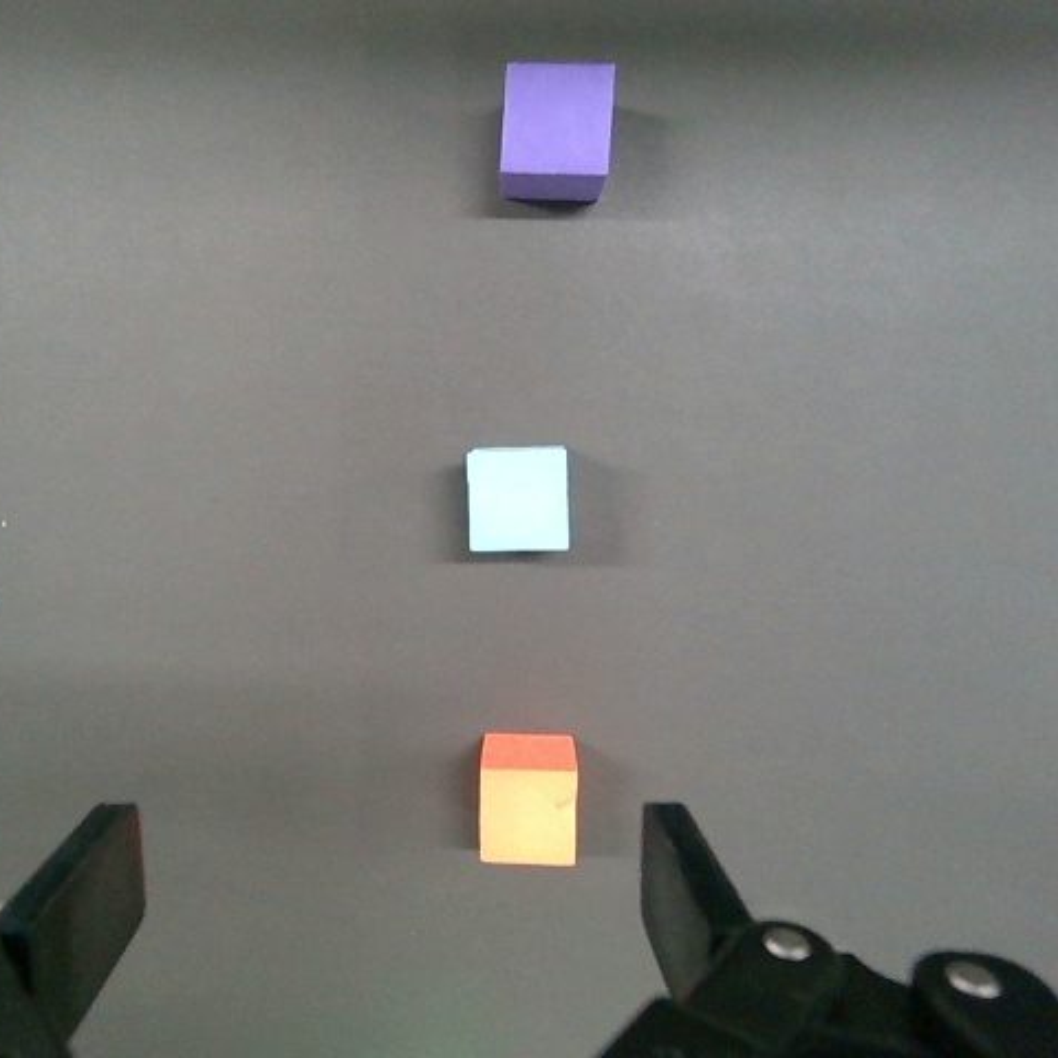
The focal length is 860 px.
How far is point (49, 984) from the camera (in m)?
0.118
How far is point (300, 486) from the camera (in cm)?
57.9
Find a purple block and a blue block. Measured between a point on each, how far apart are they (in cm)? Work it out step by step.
Purple block: at (558, 131), depth ≈ 47.2 cm
Blue block: at (519, 497), depth ≈ 52.2 cm
Difference across the image ≈ 20.2 cm
Depth difference = 52.2 − 47.2 = 5.0 cm
Distance = √(difference across the image² + depth difference²) = √(20.2² + 5.0²) = 20.8 cm
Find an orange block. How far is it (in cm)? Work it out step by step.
Position in the image: (527, 799)
Opposite edges: (526, 864), (530, 734)
Span in the image = √((530 − 526)² + (864 − 734)²) = 130 px
Real span ≈ 8.2 cm
Depth = focal length × real span ÷ span in the image = 860 × 8.2 ÷ 130 = 54.2 cm
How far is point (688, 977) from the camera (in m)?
0.121
